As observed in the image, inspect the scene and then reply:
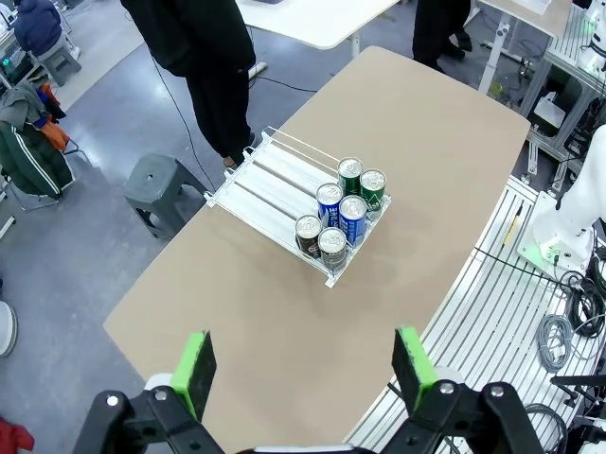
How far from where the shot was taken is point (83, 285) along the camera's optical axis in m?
1.764

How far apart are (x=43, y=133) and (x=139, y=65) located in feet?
4.405

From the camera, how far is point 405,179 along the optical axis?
80.2cm

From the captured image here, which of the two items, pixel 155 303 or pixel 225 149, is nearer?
pixel 155 303

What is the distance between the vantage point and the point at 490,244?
2.783 ft

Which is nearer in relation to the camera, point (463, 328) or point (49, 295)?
point (463, 328)

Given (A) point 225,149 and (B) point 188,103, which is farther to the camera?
(B) point 188,103

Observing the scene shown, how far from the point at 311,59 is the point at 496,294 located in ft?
7.280

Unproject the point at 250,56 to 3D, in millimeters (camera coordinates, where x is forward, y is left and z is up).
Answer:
(1164, 201, 655)

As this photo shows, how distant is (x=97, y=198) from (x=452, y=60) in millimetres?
2786

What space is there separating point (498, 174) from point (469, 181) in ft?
0.313

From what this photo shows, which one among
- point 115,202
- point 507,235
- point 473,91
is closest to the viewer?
point 507,235

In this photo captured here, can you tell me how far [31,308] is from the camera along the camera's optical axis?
5.644ft

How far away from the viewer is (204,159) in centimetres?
207.5

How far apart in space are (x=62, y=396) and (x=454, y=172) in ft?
7.292

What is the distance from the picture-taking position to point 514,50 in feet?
7.348

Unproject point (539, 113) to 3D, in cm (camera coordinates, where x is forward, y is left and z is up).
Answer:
(160.3, -140.3, 68.7)

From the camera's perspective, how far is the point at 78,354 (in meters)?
1.573

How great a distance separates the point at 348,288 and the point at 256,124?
67.75 inches

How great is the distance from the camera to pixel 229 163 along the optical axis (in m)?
1.816

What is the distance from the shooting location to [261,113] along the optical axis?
2202mm

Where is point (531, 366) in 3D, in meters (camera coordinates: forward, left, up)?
(0.691, -0.590, -0.356)

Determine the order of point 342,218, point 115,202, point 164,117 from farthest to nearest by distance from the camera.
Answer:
point 164,117
point 115,202
point 342,218
